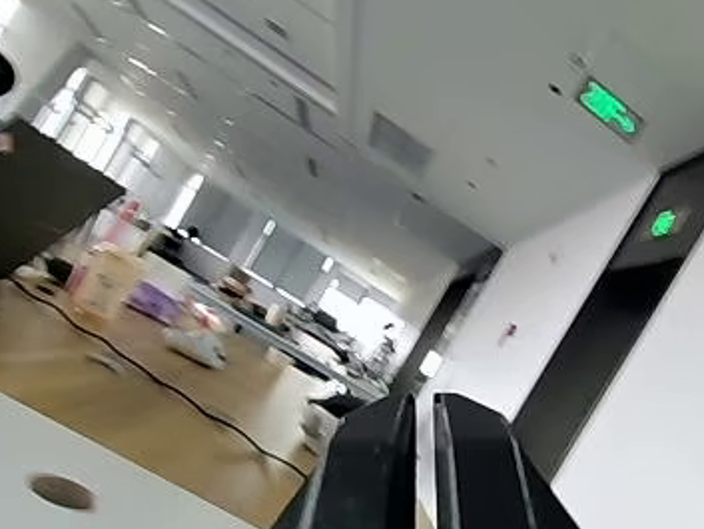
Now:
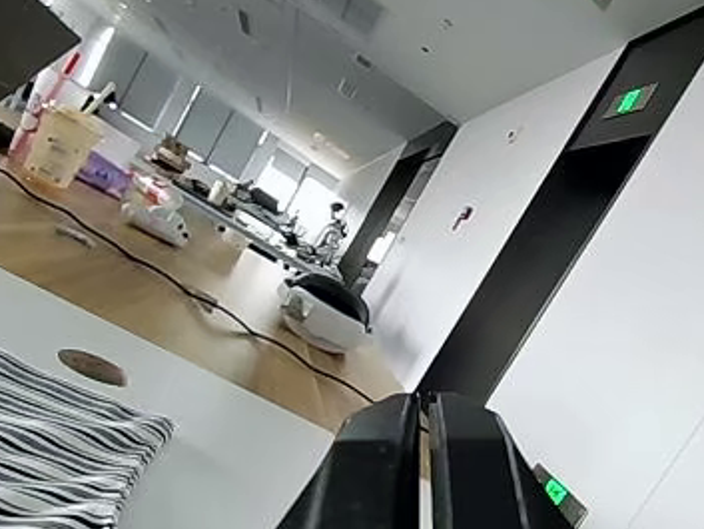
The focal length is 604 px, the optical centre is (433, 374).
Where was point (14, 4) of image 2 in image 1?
[59, 165]
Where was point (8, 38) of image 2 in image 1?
[55, 193]
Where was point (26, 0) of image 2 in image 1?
[71, 162]
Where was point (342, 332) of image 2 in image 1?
hidden
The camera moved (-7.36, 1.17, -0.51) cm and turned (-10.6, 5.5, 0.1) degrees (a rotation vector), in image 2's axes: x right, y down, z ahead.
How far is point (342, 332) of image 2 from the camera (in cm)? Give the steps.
In image 1: hidden, so can't triangulate
Depth ~ 103.7 cm
